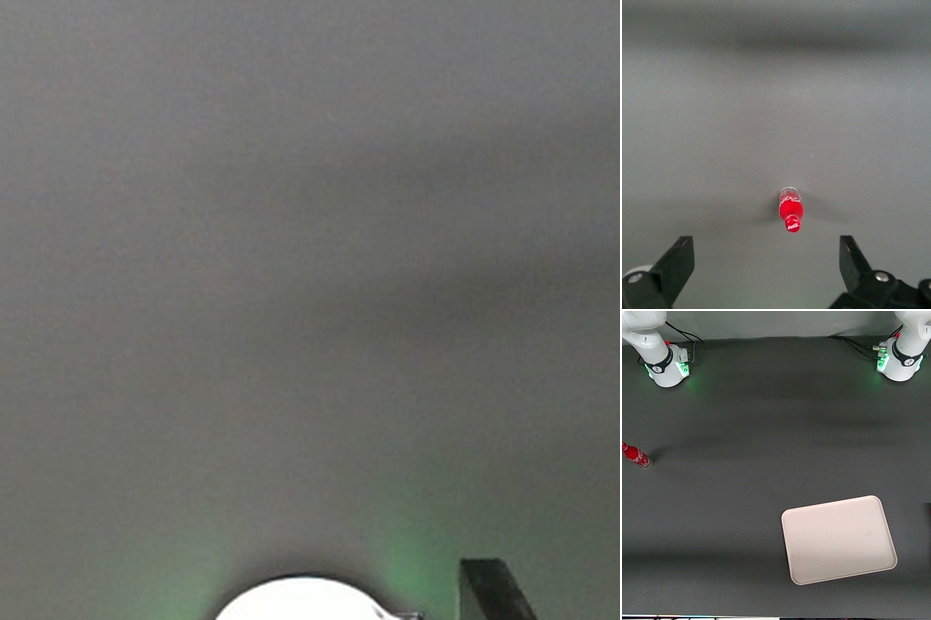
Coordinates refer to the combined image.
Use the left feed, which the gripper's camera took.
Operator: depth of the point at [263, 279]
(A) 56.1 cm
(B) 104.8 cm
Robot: (A)
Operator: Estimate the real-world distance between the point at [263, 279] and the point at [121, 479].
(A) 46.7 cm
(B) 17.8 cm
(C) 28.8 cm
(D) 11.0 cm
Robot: (B)
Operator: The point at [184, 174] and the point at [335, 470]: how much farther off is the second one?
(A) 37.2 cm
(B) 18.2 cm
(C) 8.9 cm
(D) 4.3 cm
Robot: (C)
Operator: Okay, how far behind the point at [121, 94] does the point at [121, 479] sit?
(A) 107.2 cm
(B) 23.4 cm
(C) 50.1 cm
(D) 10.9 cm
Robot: (D)
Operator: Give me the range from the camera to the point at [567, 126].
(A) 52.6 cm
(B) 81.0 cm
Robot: (A)
